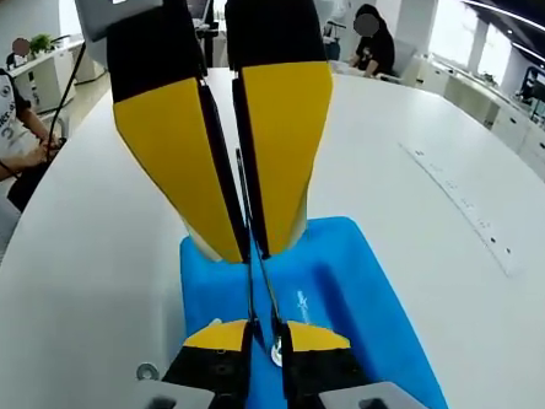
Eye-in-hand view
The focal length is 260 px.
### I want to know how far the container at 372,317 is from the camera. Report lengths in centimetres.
15.0

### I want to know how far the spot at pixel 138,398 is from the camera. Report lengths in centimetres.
4.6

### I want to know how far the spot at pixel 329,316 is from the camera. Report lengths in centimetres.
17.7

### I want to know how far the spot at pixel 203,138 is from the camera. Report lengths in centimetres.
5.4

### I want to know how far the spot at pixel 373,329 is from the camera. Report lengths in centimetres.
14.8

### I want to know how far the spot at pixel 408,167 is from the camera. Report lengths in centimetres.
35.6

